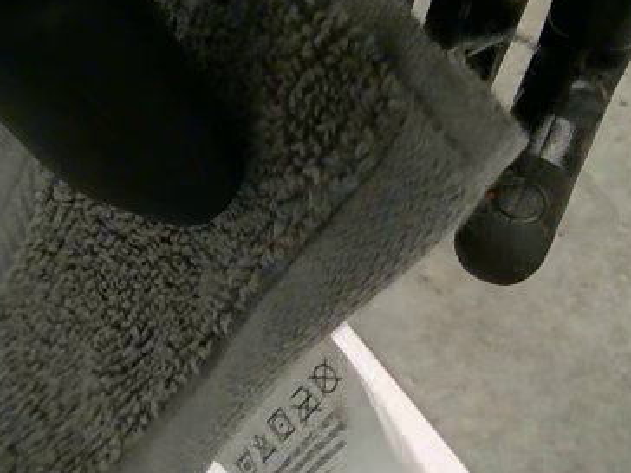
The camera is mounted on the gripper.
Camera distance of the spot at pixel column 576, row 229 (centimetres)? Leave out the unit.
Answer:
68.5
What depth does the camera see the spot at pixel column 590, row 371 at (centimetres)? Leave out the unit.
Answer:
71.2
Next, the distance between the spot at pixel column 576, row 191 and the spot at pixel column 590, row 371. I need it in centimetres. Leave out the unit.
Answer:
18.9
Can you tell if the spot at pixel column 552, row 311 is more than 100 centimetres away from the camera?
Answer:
no
